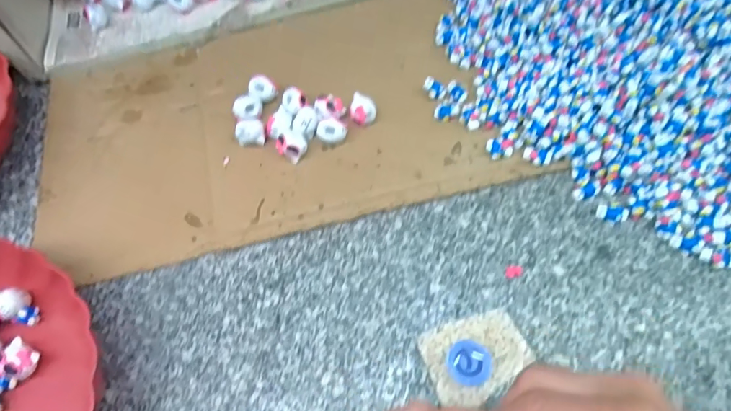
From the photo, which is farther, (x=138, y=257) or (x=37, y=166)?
(x=37, y=166)

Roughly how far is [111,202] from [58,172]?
6.7 centimetres

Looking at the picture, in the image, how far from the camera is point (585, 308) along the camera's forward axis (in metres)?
0.342

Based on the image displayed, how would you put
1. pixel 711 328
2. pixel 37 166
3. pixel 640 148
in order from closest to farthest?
pixel 711 328 → pixel 640 148 → pixel 37 166

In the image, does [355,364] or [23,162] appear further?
[23,162]

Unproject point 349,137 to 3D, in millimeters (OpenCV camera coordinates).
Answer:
(-15, -62, 414)

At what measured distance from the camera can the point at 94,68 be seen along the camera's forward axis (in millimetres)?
464

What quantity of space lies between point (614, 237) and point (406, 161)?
0.178 metres

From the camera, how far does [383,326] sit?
344 mm

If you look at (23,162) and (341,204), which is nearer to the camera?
(341,204)

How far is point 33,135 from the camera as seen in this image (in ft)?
1.438

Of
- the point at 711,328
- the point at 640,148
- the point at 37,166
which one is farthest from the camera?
the point at 37,166

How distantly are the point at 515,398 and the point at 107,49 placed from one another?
49.0cm

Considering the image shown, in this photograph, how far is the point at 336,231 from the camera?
38.0 centimetres

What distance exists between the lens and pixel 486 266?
14.18 inches

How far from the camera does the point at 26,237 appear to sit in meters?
0.395

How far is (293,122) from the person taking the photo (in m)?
0.404

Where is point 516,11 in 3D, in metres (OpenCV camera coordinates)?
(0.145, -0.186, 0.437)

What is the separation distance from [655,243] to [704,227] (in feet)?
0.118

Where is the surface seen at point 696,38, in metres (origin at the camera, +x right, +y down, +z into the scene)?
(0.288, -0.146, 0.397)

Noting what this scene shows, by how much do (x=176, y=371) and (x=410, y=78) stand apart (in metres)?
0.322

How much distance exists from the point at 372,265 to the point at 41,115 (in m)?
0.367

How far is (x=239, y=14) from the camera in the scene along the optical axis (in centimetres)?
47.1
